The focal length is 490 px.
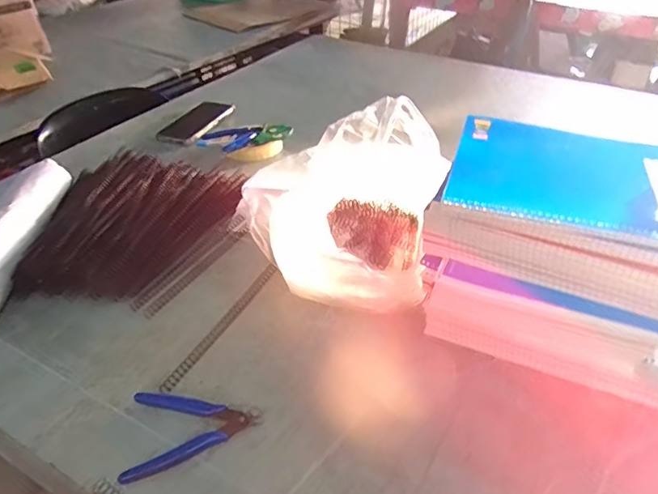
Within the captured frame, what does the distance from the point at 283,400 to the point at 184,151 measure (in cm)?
56.4

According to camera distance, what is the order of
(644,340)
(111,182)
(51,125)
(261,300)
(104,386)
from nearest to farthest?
(644,340), (104,386), (261,300), (111,182), (51,125)

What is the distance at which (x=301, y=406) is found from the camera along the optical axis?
0.49m

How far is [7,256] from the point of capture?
621mm

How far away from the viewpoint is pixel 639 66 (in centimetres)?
211.9

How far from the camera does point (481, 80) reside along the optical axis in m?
1.21

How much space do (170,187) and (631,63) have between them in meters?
2.23

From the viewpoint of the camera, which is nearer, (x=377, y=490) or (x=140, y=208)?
(x=377, y=490)

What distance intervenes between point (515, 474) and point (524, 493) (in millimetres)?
18

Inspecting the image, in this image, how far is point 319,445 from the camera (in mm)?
455

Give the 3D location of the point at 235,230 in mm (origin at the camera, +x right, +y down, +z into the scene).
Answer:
(-135, -24, 727)

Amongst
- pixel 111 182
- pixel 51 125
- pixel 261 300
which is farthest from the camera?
pixel 51 125

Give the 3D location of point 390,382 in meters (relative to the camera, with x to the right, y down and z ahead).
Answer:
(0.064, 0.141, 0.504)

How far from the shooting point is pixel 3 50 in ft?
6.05

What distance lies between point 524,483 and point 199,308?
392mm

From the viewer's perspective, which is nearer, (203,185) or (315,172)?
(315,172)

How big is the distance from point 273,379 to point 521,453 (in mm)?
255

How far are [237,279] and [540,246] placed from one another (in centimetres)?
36.7

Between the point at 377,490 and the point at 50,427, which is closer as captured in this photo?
the point at 377,490

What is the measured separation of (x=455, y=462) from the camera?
438mm

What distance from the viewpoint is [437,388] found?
497mm

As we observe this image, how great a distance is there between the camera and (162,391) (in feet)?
1.66

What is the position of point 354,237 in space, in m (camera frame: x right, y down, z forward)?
(0.037, -0.013, 0.687)
